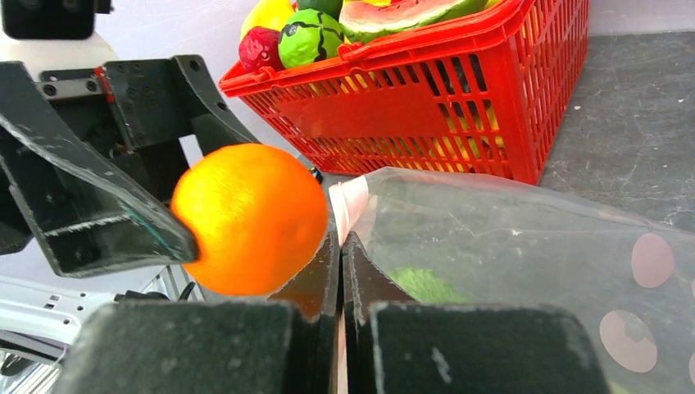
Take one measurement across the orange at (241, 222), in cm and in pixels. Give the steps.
Actual span ≈ 7.0 cm
Edges: (188, 270), (304, 166)
Apparent span = √((304 − 188)² + (270 − 166)²) = 156 px
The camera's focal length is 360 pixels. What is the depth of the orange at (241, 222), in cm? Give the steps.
Depth = focal length × actual span / apparent span = 360 × 7.0 / 156 = 16.2 cm
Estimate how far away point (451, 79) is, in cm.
31.1
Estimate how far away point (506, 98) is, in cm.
30.4
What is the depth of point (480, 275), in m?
0.38
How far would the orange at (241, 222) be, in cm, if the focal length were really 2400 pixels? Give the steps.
Depth = focal length × actual span / apparent span = 2400 × 7.0 / 156 = 107.7 cm
